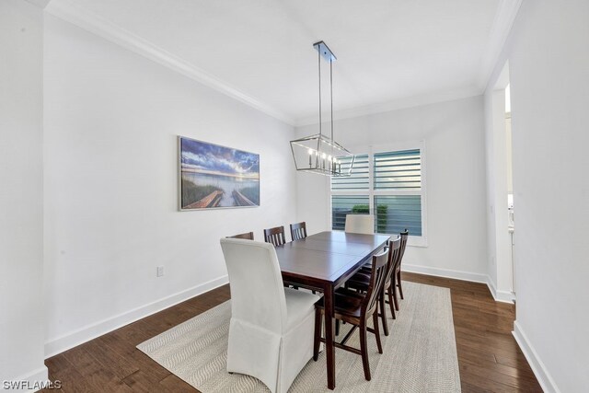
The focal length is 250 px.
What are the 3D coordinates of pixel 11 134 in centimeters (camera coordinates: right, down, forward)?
(-180, -39, 159)

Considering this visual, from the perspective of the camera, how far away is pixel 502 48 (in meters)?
2.47

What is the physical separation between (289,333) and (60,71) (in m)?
2.72

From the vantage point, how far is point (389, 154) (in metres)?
4.25

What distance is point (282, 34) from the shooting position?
2.43 meters

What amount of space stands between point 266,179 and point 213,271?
5.83 ft

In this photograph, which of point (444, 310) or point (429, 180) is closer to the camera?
point (444, 310)

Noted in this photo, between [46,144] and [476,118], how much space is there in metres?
4.93

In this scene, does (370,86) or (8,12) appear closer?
(8,12)

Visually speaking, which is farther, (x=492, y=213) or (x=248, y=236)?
(x=492, y=213)

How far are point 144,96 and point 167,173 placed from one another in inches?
32.8

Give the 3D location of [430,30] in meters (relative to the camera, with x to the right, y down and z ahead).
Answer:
(1.30, -1.59, 2.39)

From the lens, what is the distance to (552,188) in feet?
4.86

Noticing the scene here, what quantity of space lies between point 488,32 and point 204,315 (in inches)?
158

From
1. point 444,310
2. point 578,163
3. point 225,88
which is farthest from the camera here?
point 225,88

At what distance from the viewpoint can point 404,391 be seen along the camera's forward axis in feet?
5.23

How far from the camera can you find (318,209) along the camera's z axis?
4941 mm

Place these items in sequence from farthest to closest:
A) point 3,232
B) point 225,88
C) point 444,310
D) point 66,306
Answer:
point 225,88 → point 444,310 → point 66,306 → point 3,232

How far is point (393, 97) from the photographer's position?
4012 mm

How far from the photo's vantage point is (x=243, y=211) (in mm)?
3883

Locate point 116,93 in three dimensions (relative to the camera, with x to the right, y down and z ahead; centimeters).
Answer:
(-171, -99, 239)

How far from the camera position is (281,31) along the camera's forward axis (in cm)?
238

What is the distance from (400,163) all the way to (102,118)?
4.00 m
